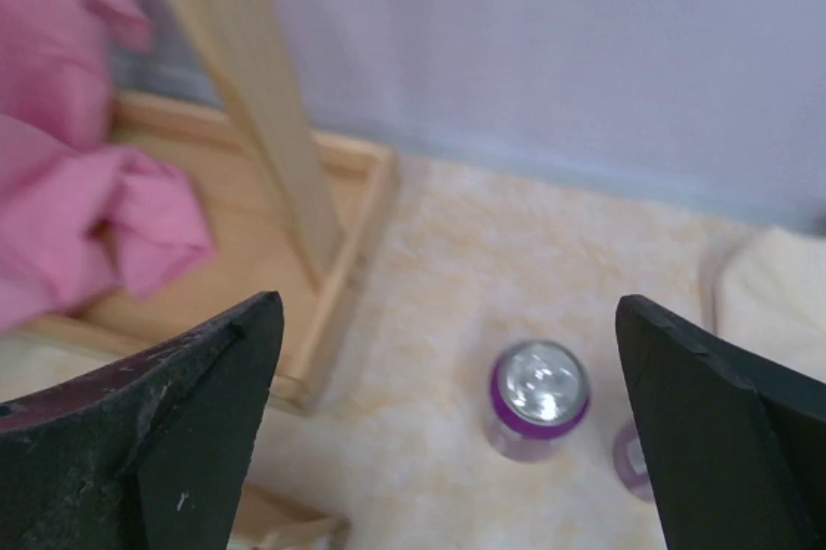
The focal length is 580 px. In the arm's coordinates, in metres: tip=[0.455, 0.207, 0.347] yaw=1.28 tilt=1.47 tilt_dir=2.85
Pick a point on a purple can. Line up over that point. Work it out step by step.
Purple can: pixel (539, 397)
Spot straight below the gripper: (445, 505)
Offset right in the picture ≈ 0.057 m
Offset up in the picture ≈ 0.044 m
Picture right, in the arm's axes = (cos(yaw), sin(yaw)) = (cos(1.28), sin(1.28)) = (0.287, 0.958)
Picture up, in the arm's axes = (-sin(yaw), cos(yaw)) = (-0.958, 0.287)
Move = offset right × picture right + offset up × picture up = 0.057 × (0.287, 0.958) + 0.044 × (-0.958, 0.287) = (-0.026, 0.067) m
Goal = tip + move = (0.455, 0.207) + (-0.026, 0.067) = (0.429, 0.274) m
Distance to move = √((-0.026)² + 0.067²) = 0.072 m
Already lined up (within 0.02 m)? 0.072 ≥ 0.02, so no
